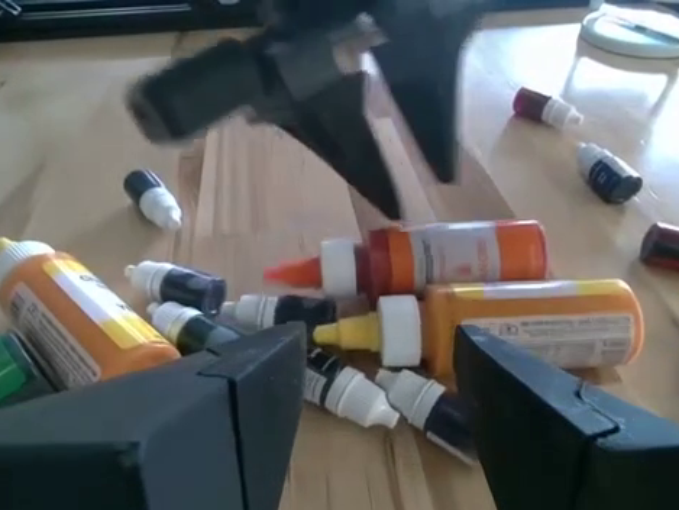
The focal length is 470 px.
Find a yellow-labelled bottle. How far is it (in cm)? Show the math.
Location: (572, 319)
Edge pixels: (316, 340), (641, 322)
Apparent size = sqrt((641 - 316)^2 + (340 - 322)^2) = 325 px
Actual size: about 12.4 cm
Depth = focal length * actual size / apparent size = 470 * 12.4 / 325 = 17.9 cm
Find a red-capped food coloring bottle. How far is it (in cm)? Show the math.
Location: (411, 258)
Edge pixels: (267, 278), (544, 243)
Apparent size = sqrt((544 - 267)^2 + (278 - 243)^2) = 279 px
Actual size: about 12.1 cm
Depth = focal length * actual size / apparent size = 470 * 12.1 / 279 = 20.4 cm
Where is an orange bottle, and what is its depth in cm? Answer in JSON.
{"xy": [96, 342], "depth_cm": 16.1}
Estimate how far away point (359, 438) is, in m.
0.170
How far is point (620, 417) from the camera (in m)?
0.063
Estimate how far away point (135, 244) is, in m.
0.247
